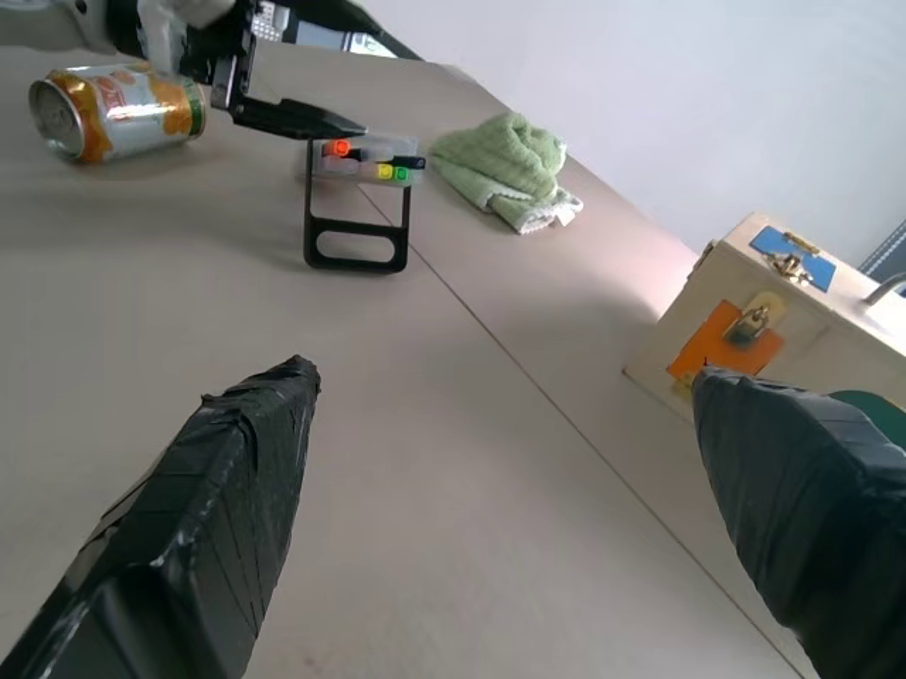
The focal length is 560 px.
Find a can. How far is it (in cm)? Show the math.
Pixel: (99, 113)
Endpoints: (112, 65), (123, 156)
Span in the image = √((123 − 112)² + (156 − 65)²) = 92 px
Real span ≈ 6.3 cm
Depth = focal length × real span ÷ span in the image = 560 × 6.3 ÷ 92 = 38.3 cm
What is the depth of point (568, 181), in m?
0.70
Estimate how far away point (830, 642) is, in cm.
6.7
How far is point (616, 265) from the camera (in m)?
0.56
